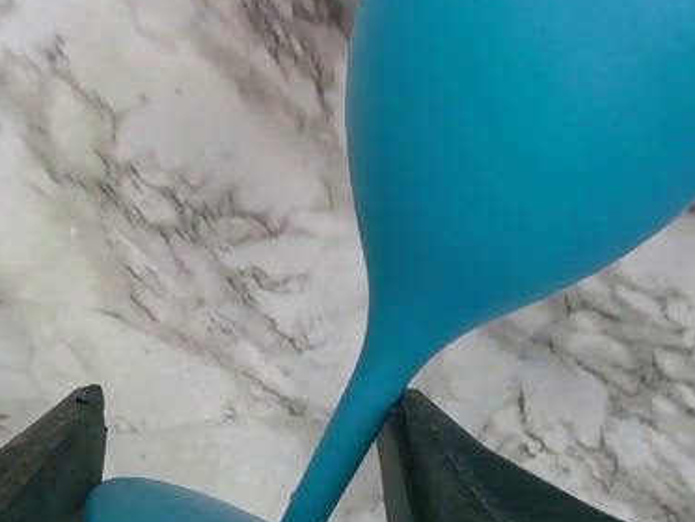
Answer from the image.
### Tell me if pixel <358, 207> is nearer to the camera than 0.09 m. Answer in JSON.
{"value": false}

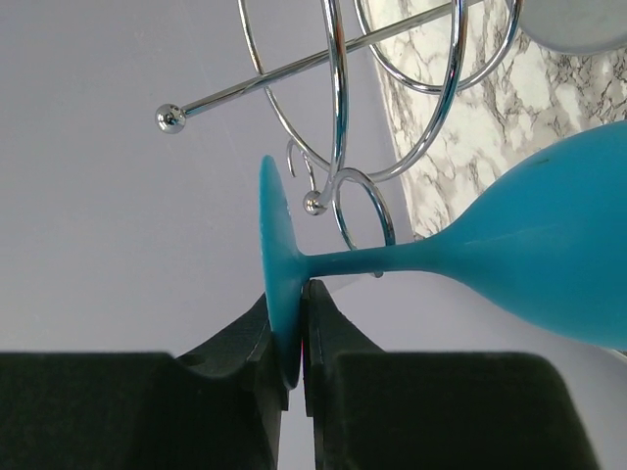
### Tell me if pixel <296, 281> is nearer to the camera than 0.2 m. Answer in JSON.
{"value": true}

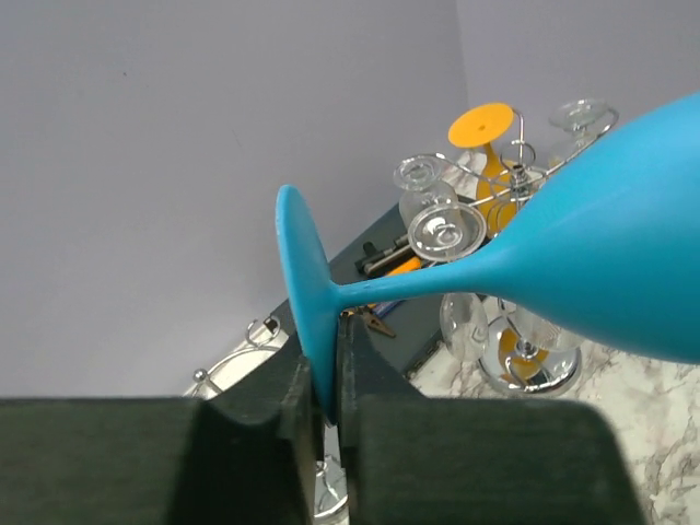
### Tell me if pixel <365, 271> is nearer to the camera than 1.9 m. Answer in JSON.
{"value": true}

